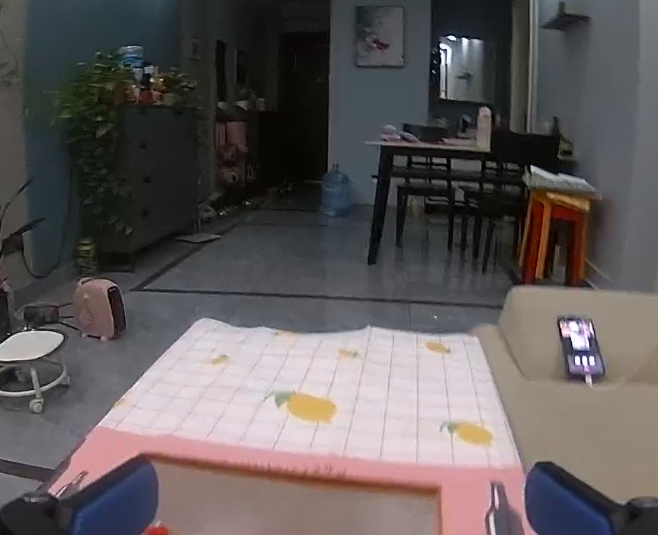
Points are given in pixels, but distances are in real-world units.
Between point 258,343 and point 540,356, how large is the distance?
1.803 feet

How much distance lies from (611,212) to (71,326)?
102.05 inches

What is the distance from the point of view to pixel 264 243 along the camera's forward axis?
3993 millimetres

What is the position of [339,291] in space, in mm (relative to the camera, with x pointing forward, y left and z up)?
(2956, -55, -125)

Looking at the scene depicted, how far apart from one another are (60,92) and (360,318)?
1968 mm

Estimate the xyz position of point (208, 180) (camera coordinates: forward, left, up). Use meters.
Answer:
(4.940, 1.057, 0.776)

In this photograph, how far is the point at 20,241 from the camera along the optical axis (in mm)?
2620

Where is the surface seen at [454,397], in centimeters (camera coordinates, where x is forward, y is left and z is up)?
(90.6, -20.7, -21.0)

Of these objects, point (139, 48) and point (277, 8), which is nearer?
point (139, 48)

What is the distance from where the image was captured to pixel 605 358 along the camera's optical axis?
99.4 centimetres

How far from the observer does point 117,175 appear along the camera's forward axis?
10.109 feet

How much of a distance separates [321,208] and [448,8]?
231.6cm

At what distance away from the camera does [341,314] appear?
8.632ft

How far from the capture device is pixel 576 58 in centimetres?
312.7

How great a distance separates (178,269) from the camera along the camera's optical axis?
331.5 cm

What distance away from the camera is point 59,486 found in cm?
62.5

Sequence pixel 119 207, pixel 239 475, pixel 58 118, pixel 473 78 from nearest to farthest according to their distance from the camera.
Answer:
pixel 239 475 < pixel 58 118 < pixel 119 207 < pixel 473 78

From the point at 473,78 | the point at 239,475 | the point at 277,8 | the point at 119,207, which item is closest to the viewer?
the point at 239,475

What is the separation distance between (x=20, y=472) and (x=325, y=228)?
11.588ft

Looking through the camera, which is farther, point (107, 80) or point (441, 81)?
point (441, 81)

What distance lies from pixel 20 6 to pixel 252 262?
205.5 cm

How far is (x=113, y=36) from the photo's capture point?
3.296 meters

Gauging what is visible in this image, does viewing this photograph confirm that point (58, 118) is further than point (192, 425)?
Yes
